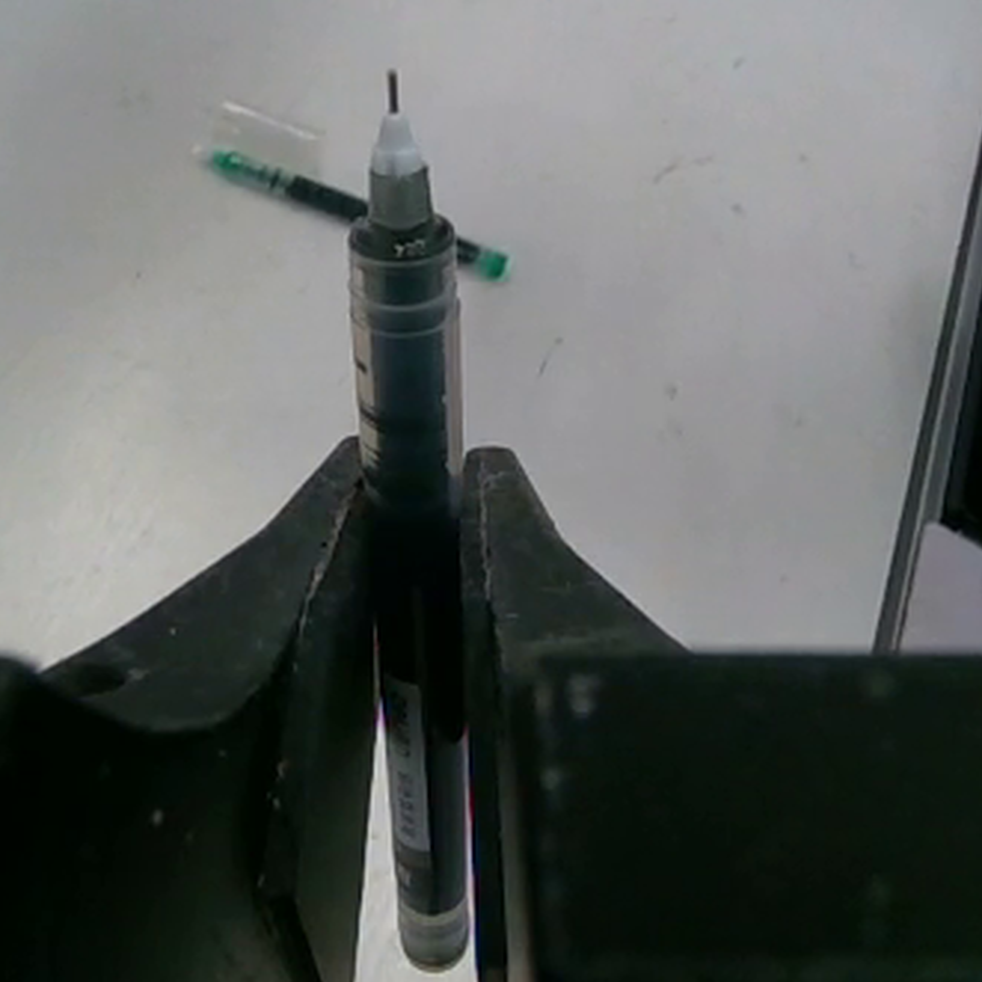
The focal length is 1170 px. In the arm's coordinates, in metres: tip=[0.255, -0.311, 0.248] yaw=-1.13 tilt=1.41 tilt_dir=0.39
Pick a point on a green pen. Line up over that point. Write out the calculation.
Green pen: at (277, 182)
Where the gripper would land: (202, 767)
Gap right in the image ≈ 0.002 m
Gap up in the image ≈ 0.205 m
Image right, in the arm's axes = (cos(yaw), sin(yaw)) = (cos(-1.13), sin(-1.13)) = (0.427, -0.904)
Image up, in the arm's axes = (-sin(yaw), cos(yaw)) = (0.904, 0.427)
Move = gap right × image right + gap up × image up = 0.002 × (0.427, -0.904) + 0.205 × (0.904, 0.427) = (0.186, 0.086) m
Goal = tip + move = (0.255, -0.311) + (0.186, 0.086) = (0.441, -0.225) m
Length of the move = √(0.186² + 0.086²) = 0.205 m
Already lined up (within 0.02 m)? 0.205 ≥ 0.02, so no
